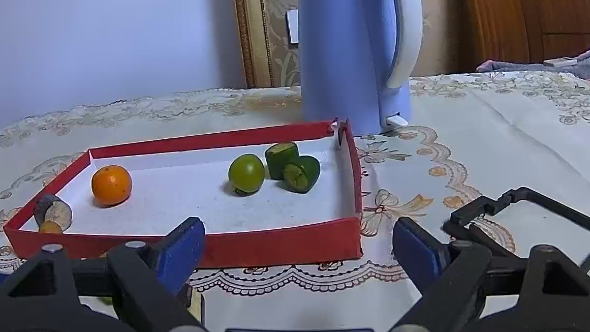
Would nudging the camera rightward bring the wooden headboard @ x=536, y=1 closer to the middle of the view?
yes
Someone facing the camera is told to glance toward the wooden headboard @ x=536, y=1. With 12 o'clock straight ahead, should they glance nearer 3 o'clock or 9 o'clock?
9 o'clock
